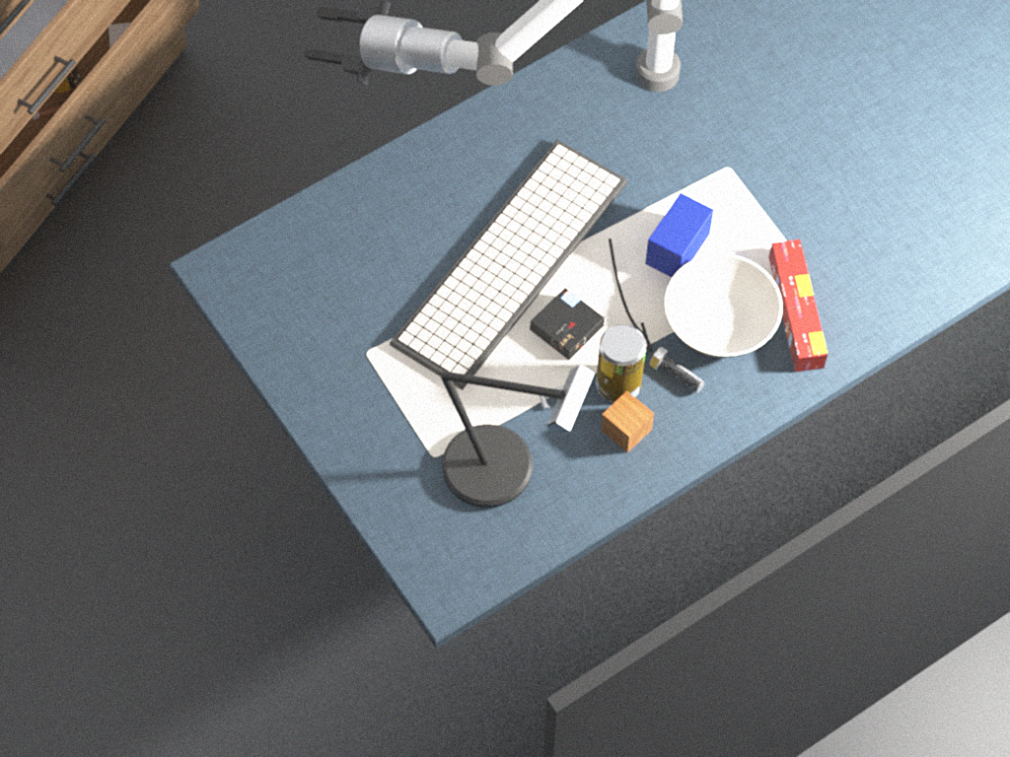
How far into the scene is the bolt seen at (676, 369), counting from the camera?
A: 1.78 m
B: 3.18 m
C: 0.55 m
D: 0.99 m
B
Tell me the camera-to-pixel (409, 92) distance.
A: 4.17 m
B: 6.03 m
A
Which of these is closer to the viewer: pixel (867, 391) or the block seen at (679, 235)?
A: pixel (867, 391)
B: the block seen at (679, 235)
B
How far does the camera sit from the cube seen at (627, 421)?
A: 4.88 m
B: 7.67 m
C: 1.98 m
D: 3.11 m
D
